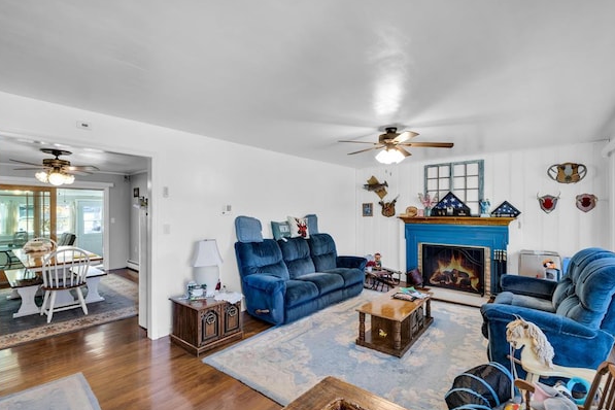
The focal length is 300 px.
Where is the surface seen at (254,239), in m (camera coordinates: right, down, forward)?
(-0.79, 0.52, 4.45)

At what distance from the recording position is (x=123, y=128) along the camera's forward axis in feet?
10.6

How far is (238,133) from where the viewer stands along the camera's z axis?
388 centimetres

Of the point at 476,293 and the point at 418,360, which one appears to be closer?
the point at 418,360

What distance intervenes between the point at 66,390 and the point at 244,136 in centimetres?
315

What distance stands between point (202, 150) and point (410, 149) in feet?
10.8

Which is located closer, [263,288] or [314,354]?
[314,354]

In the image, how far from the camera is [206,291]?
3.50m

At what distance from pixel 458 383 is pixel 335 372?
1.31 metres

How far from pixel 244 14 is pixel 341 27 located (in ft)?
1.72

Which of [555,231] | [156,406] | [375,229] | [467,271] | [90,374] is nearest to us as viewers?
[156,406]

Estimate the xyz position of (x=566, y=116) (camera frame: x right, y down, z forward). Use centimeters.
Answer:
(280, -95, 325)

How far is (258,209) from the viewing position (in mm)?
4749

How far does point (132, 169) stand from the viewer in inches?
274

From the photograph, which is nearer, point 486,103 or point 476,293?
point 486,103

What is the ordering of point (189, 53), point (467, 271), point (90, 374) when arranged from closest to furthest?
point (189, 53), point (90, 374), point (467, 271)

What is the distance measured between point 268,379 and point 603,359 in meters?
2.58

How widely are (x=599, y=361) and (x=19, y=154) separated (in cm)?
798

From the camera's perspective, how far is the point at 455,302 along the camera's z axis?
4860 mm

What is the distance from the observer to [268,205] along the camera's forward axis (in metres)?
4.93

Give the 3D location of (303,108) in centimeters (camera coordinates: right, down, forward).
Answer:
(-4, -95, 295)

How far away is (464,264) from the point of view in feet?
18.2

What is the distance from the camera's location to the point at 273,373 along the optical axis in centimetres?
271
